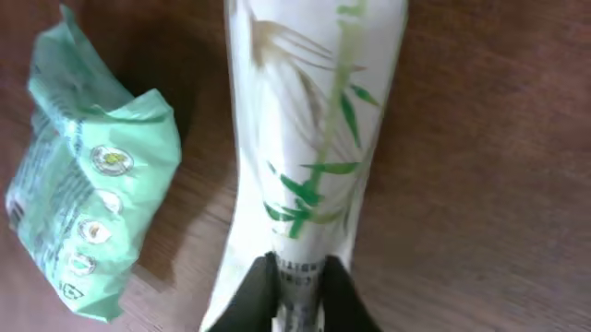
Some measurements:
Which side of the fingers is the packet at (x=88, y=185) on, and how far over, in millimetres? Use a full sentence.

With respect to the gripper tips, the lateral displacement of the packet at (x=88, y=185) is 81 mm to the left.

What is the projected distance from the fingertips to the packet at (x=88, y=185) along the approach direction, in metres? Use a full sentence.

The fingertips would come level with the packet at (x=88, y=185) after a forward move of 0.03 m.

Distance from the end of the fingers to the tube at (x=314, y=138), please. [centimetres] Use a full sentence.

The distance separating the tube at (x=314, y=138) from the fingertips is 5 cm.

